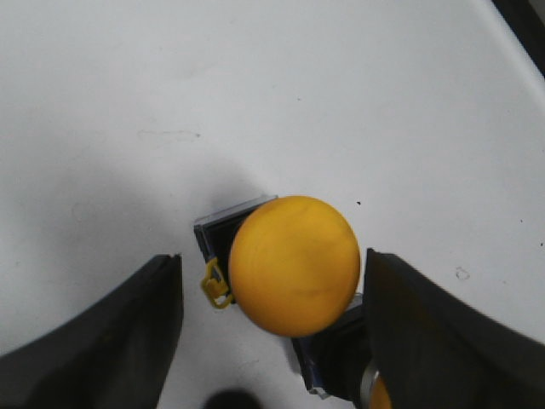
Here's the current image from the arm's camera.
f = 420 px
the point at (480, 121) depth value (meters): 0.222
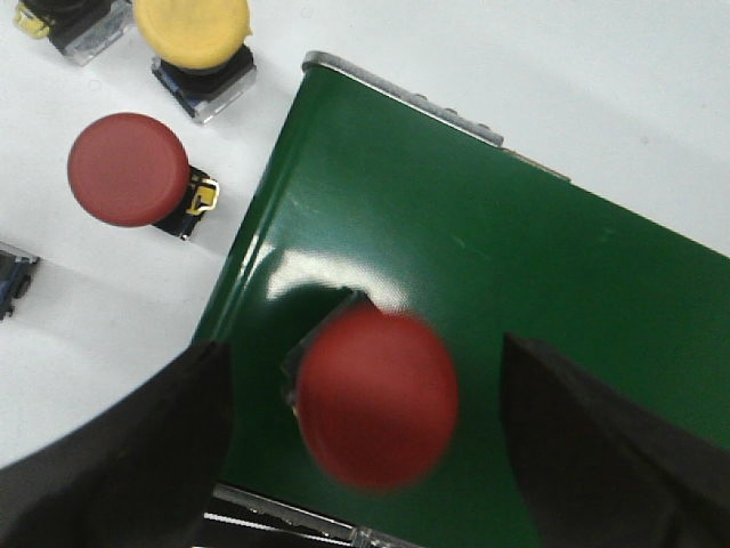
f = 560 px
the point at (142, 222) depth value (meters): 0.187
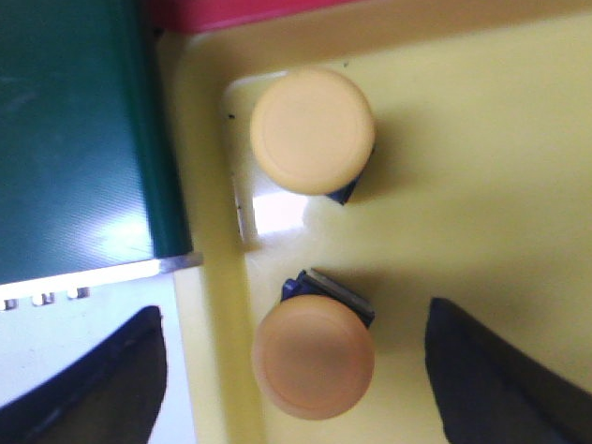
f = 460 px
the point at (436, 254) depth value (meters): 0.215
